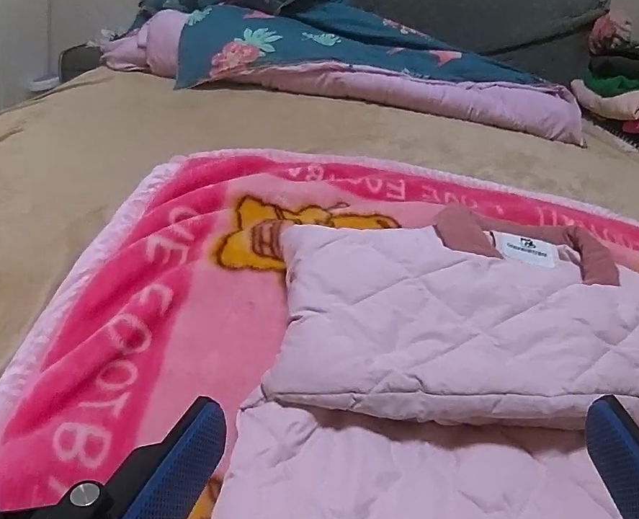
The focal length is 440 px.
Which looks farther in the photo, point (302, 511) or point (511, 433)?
point (511, 433)

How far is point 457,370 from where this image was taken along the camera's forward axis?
256mm

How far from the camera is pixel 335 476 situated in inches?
8.76

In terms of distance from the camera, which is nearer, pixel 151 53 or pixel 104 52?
pixel 151 53

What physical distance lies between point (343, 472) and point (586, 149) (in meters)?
1.249

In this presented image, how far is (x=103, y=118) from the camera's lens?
0.869 metres

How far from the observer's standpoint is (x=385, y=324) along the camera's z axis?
0.953 ft

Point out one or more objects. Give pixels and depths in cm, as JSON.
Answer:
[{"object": "bright pink cartoon blanket", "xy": [116, 342], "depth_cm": 32.1}]

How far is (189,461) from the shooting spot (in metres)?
0.093

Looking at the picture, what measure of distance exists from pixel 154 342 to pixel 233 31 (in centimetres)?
107.4

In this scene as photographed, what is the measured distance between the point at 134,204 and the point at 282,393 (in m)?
0.354

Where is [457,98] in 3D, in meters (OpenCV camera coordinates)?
(0.362, -0.446, 1.107)

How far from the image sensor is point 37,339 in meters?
0.324

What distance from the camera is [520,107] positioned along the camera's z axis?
1112mm

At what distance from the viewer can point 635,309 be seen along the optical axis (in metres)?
0.309

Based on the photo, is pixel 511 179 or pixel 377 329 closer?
pixel 377 329

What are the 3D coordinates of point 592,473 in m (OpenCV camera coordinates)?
(0.174, 0.142, 0.224)

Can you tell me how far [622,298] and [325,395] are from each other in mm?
274
